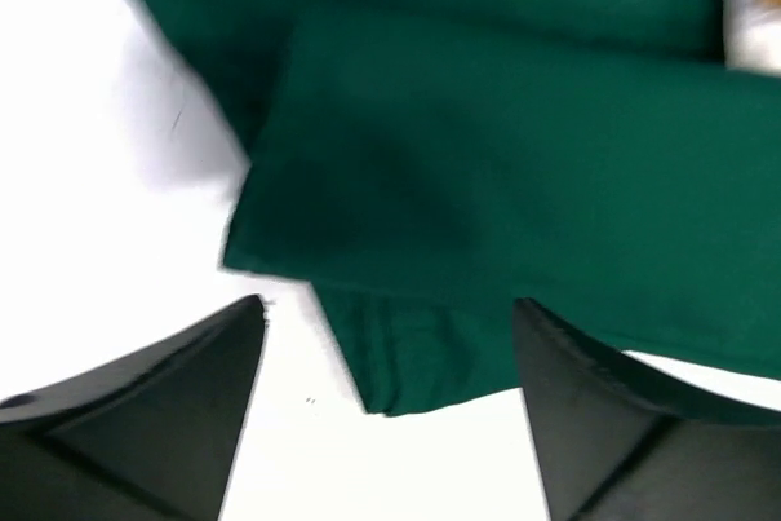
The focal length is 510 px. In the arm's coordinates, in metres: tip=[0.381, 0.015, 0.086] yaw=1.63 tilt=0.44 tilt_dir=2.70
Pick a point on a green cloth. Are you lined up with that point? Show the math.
Green cloth: at (458, 159)
Spot straight below the gripper: (375, 260)
Error right in the picture ~ 0.030 m
Error up in the picture ~ 0.031 m
Picture right, in the arm's axes = (cos(yaw), sin(yaw)) = (cos(1.63), sin(1.63)) = (-0.059, 0.998)
Picture up, in the arm's axes = (-sin(yaw), cos(yaw)) = (-0.998, -0.059)
Move = error right * picture right + error up * picture up = 0.030 * (-0.059, 0.998) + 0.031 * (-0.998, -0.059) = (-0.033, 0.028) m
Goal = tip + move = (0.381, 0.015) + (-0.033, 0.028) = (0.348, 0.043) m
Distance to move = sqrt((-0.033)**2 + 0.028**2) = 0.043 m
Lined up (within 0.02 m)? 0.043 >= 0.02, so no
